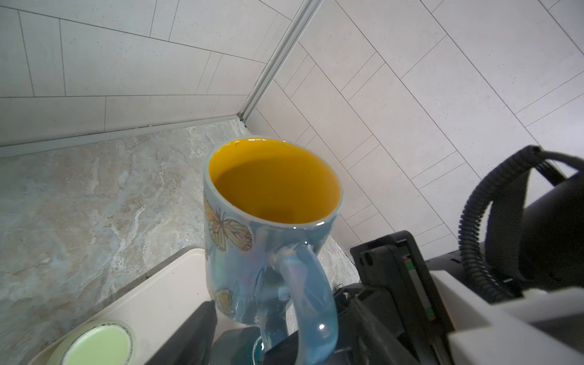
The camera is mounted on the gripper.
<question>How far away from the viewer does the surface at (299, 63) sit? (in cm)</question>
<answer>approximately 67 centimeters</answer>
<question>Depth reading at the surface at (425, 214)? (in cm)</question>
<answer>approximately 65 centimeters</answer>
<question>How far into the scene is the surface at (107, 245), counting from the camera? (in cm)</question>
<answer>approximately 34 centimeters</answer>
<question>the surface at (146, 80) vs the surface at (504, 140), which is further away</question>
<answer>the surface at (504, 140)</answer>
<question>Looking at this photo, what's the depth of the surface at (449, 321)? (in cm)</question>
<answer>approximately 11 centimeters</answer>
